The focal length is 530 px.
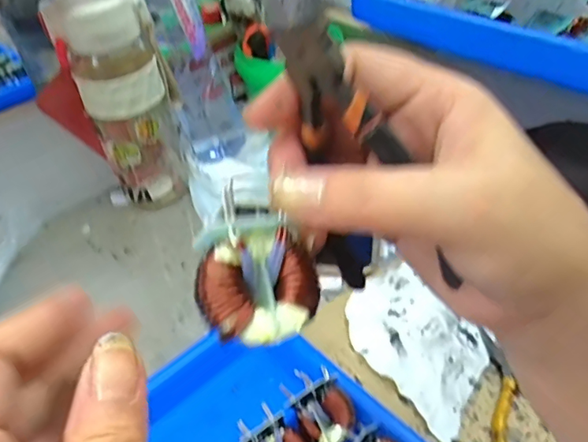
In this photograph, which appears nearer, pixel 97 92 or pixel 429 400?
pixel 429 400

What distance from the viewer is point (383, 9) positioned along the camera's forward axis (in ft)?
1.445

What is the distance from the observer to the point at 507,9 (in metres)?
0.756

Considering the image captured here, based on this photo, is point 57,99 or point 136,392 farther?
point 57,99

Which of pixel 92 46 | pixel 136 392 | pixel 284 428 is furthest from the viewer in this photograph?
pixel 92 46

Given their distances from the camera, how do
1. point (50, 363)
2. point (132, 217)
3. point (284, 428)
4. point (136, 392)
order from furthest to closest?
1. point (132, 217)
2. point (284, 428)
3. point (50, 363)
4. point (136, 392)

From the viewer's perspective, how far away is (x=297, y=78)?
167 mm

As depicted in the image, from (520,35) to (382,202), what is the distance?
0.323 m

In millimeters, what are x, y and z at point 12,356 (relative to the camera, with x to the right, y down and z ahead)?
(-81, 39, 151)

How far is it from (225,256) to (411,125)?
0.260 ft

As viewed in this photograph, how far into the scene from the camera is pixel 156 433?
36.6 cm

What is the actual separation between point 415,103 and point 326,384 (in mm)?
235

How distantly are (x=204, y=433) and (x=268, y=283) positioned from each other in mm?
248

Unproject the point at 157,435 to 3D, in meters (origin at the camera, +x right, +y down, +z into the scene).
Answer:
(-0.095, 0.149, 0.365)

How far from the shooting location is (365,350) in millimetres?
417

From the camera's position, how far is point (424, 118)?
0.183 metres

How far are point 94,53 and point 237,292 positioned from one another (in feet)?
1.244

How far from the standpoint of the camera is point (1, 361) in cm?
14.7

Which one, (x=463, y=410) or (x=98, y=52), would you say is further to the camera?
(x=98, y=52)

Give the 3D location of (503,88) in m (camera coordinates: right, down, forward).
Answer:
(0.200, -0.127, 0.503)

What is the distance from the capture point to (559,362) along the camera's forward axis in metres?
0.198

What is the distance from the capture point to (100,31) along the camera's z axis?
0.461 metres

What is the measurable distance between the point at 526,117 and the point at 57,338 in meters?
0.477
